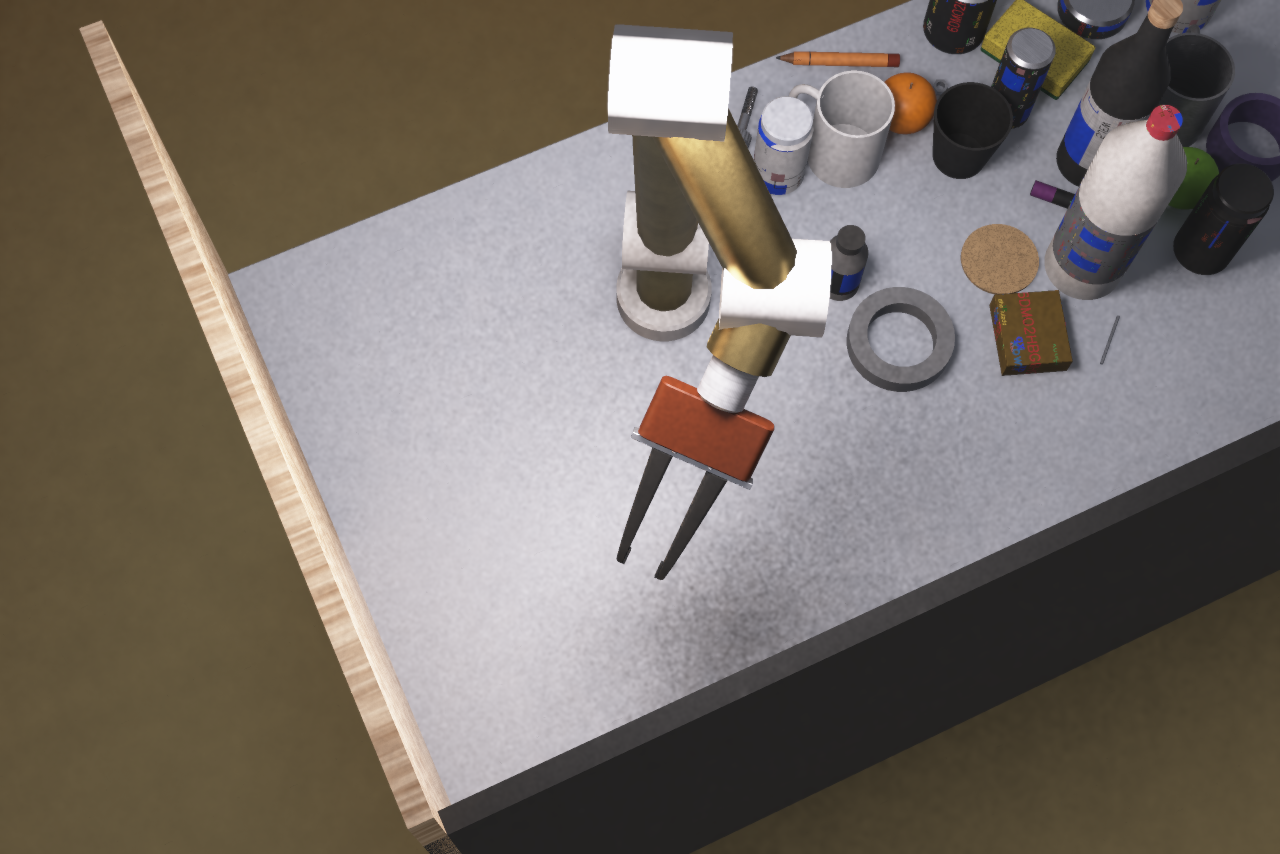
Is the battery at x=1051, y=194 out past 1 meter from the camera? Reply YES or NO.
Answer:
YES
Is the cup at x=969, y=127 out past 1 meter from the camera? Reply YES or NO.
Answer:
YES
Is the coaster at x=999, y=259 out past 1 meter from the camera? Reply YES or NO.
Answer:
YES
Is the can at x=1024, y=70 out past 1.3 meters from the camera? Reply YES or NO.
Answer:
YES
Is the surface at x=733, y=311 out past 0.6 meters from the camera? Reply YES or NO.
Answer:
YES
